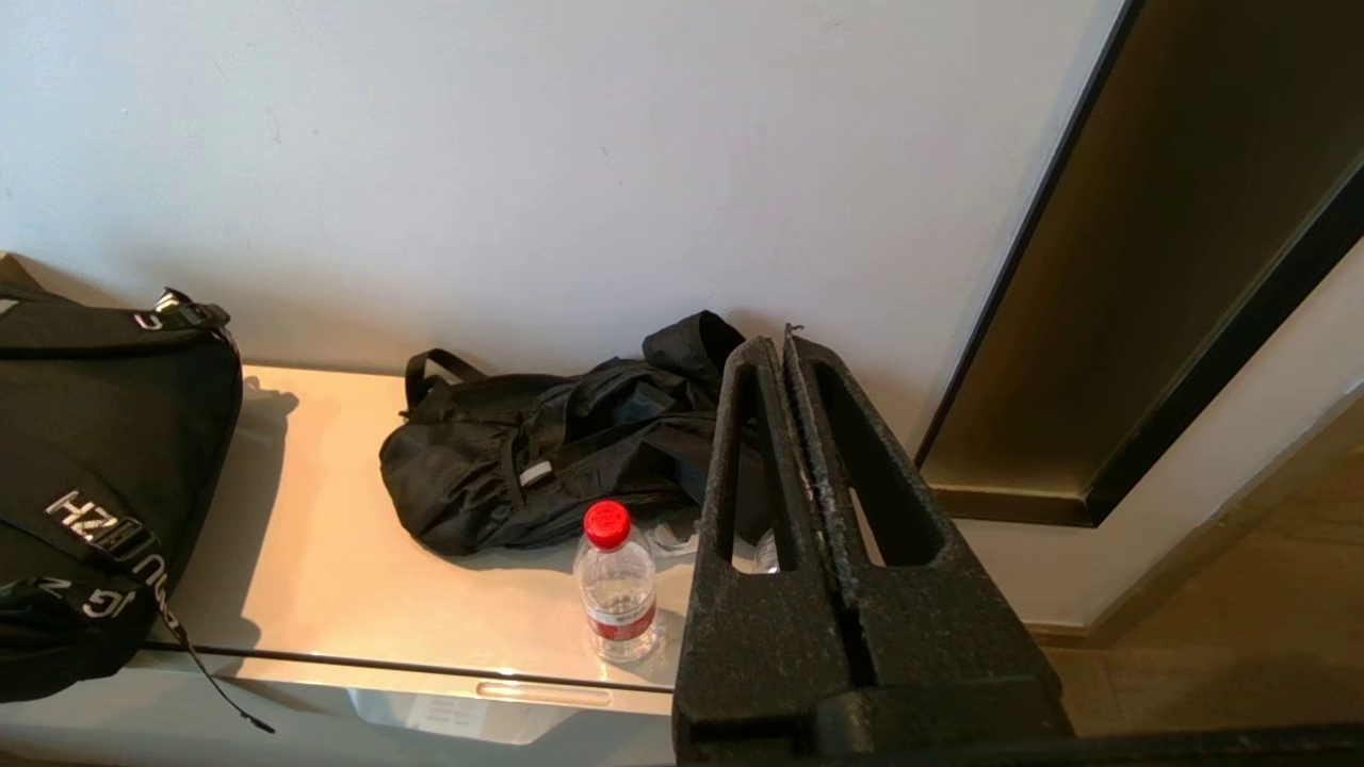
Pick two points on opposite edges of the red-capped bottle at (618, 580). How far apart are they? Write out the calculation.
Real span ≈ 5.9 cm
Edges: (580, 590), (654, 571)
Span in pixels = √((654 - 580)² + (590 - 571)²) = 76 px
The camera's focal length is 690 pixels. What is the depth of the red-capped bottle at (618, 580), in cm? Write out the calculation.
Distance from the camera = focal length × real span / span in pixels = 690 × 5.9 / 76 = 53.6 cm
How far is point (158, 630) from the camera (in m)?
0.660
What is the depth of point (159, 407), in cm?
63.8
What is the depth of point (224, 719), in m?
0.751
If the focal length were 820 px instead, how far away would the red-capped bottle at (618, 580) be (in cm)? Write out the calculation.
Distance from the camera = focal length × real span / span in pixels = 820 × 5.9 / 76 = 63.7 cm
